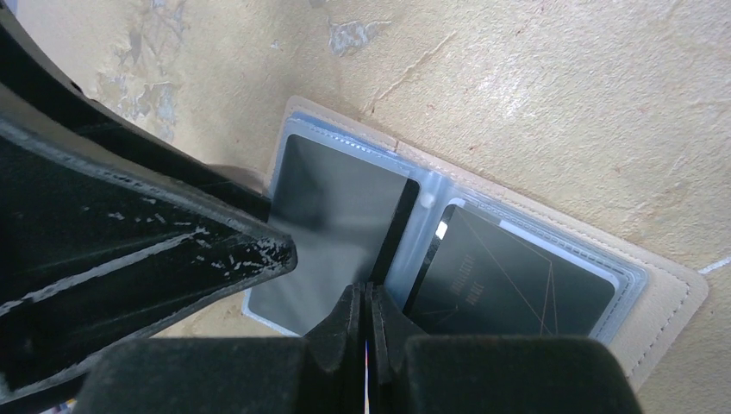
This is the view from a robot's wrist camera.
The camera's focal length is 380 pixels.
Give the distance from the end effector fingertips to the pale card holder at (503, 269). 5.4 cm away.
